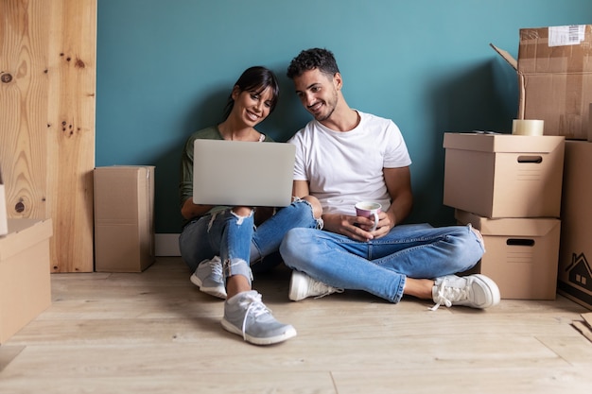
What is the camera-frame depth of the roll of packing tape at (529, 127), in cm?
193.1
